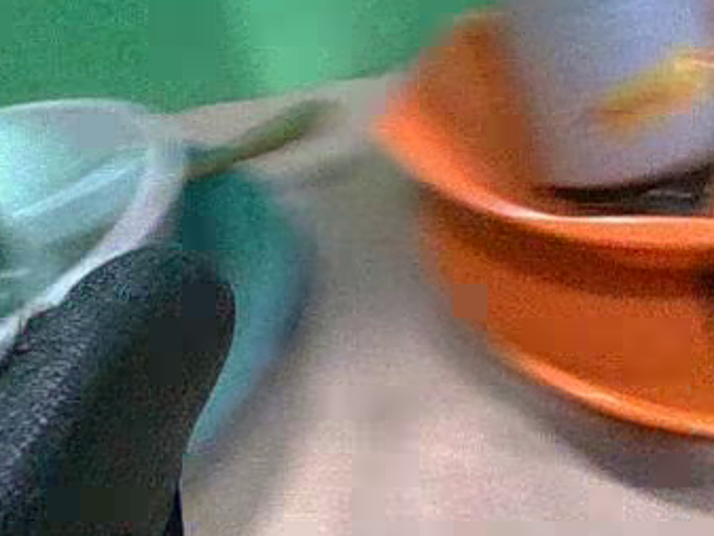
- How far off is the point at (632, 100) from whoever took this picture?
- 0.263 m
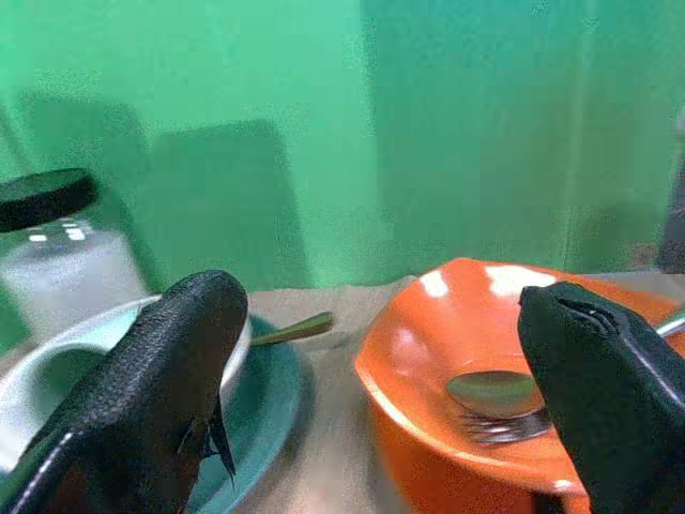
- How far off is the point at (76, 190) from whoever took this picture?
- 0.360 m
